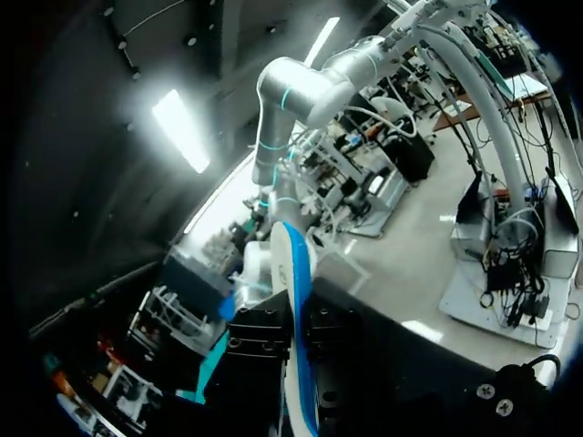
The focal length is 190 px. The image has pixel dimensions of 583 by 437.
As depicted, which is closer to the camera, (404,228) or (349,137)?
(404,228)

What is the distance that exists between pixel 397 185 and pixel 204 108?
275.8cm

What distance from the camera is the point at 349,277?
172.7 centimetres

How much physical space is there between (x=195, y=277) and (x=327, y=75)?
81.93 inches

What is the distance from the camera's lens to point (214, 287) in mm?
1809

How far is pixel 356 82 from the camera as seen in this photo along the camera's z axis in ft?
1.046

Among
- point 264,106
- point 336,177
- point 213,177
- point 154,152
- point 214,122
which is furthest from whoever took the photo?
point 213,177

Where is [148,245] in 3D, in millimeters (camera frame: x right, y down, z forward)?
(-3927, 563, 3933)

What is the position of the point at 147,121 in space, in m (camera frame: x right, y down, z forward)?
(-1.897, -1.296, 1.611)

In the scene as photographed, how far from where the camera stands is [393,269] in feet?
4.487

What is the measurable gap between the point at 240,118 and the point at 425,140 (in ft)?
11.181

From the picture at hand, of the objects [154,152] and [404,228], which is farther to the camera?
[154,152]

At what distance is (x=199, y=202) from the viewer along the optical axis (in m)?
4.968

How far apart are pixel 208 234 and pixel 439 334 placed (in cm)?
535.8

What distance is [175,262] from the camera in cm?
175.3

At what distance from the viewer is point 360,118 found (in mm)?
1860

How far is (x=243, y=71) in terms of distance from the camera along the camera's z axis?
6.762 ft
